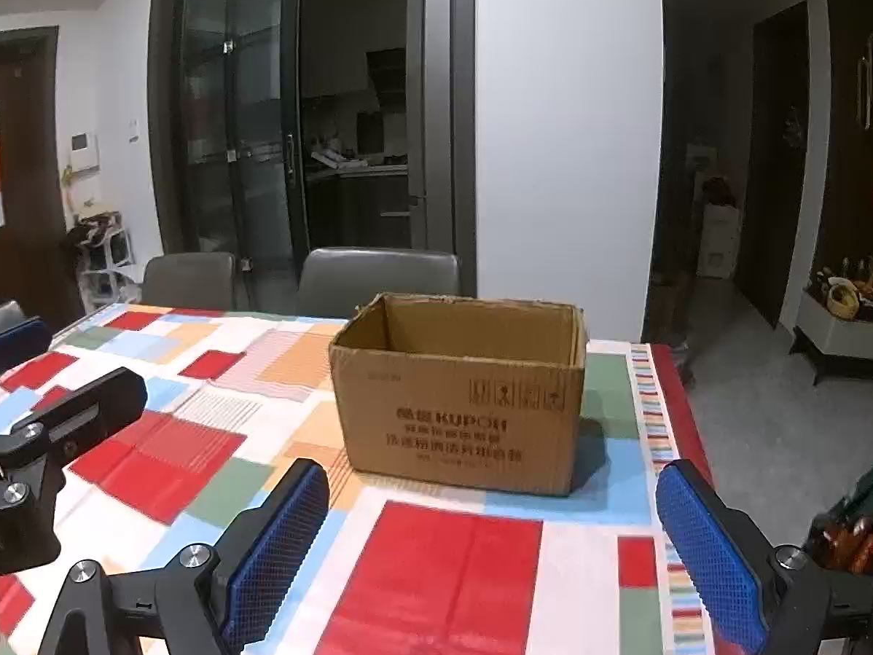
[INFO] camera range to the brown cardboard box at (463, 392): 389 millimeters
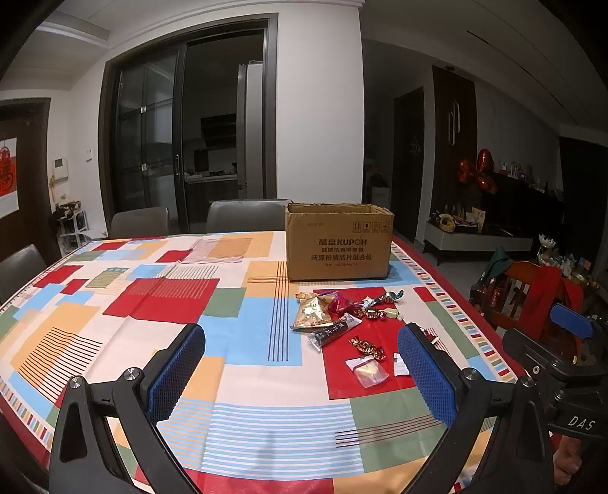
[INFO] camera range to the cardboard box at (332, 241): 485 millimeters
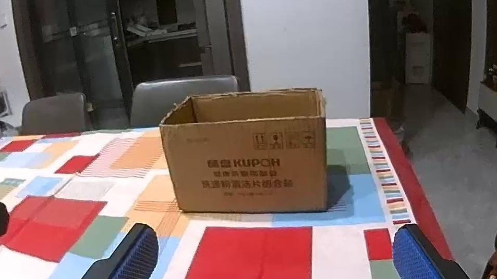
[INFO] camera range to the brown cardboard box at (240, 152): 440 millimeters
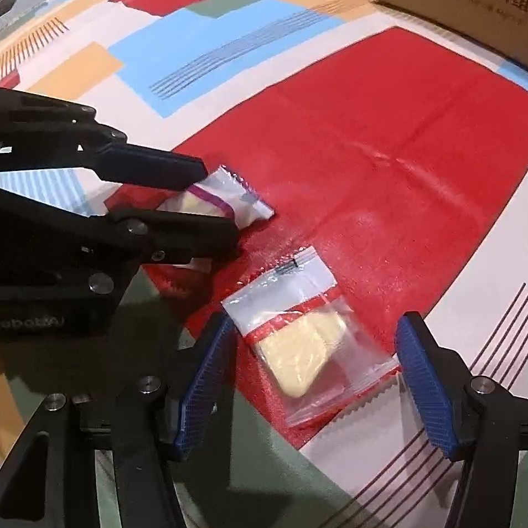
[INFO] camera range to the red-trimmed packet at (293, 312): 120 millimeters
